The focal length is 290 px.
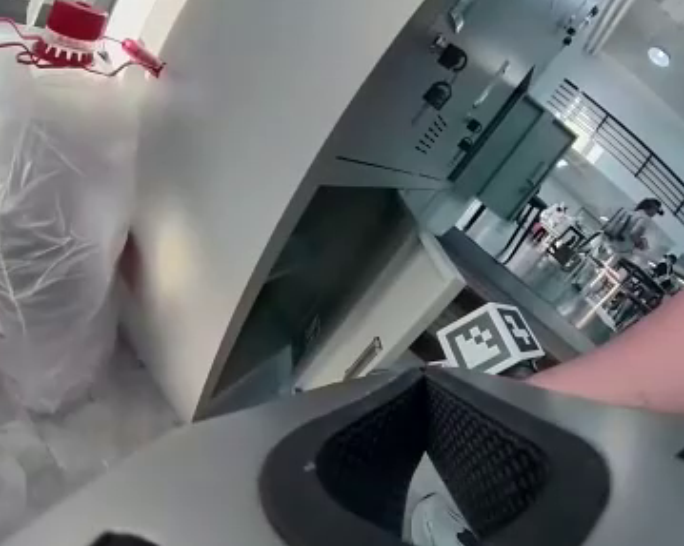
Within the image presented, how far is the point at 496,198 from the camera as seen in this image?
90.3 centimetres

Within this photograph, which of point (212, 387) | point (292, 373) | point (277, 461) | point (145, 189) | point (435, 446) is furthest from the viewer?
point (292, 373)

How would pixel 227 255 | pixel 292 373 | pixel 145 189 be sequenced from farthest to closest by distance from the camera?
pixel 292 373
pixel 145 189
pixel 227 255

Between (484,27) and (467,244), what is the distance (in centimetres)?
127.6

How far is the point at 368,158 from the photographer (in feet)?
0.964

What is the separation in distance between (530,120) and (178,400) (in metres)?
1.203

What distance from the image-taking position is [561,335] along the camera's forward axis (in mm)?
1264

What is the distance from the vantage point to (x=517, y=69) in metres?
0.452

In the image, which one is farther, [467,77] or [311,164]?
[467,77]

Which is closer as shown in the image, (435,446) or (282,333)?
(435,446)

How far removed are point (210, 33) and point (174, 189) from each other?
180 mm

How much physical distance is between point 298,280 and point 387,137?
16.93 inches

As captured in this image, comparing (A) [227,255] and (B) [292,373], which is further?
(B) [292,373]

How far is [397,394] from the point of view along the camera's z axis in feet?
0.303

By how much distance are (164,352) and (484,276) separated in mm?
1384

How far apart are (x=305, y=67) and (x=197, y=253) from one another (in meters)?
0.233

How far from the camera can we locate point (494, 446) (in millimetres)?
69

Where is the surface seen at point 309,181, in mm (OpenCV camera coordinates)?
(-30, -79, 248)

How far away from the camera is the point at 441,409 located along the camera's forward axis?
9.5cm

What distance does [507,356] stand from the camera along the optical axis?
229mm

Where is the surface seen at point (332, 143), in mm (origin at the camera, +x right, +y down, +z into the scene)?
(-11, -107, 229)

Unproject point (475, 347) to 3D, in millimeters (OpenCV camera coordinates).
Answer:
(123, 74, 252)

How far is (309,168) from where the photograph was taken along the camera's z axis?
234mm
